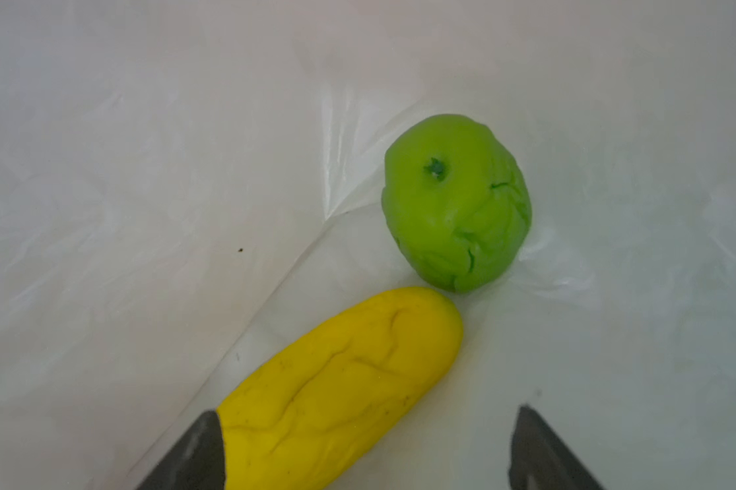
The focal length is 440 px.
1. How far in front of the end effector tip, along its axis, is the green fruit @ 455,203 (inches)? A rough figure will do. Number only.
4
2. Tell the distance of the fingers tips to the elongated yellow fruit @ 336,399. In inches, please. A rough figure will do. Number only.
3
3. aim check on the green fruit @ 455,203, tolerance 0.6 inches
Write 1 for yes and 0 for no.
0
